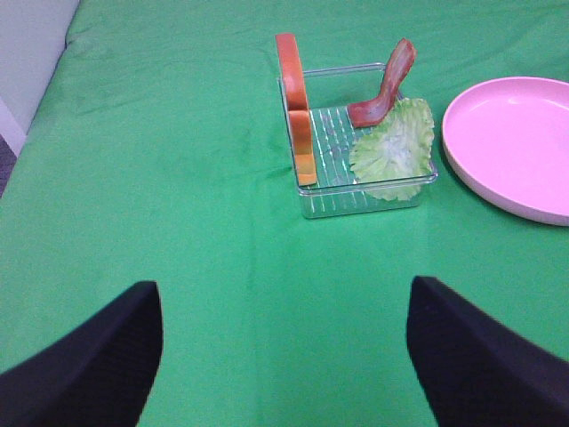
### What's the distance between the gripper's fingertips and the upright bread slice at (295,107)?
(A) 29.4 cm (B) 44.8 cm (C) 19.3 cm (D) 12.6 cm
(A) 29.4 cm

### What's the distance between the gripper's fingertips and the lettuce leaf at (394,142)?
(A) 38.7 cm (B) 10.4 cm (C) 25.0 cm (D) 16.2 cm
(A) 38.7 cm

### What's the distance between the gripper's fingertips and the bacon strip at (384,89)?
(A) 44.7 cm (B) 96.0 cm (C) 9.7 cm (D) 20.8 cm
(A) 44.7 cm

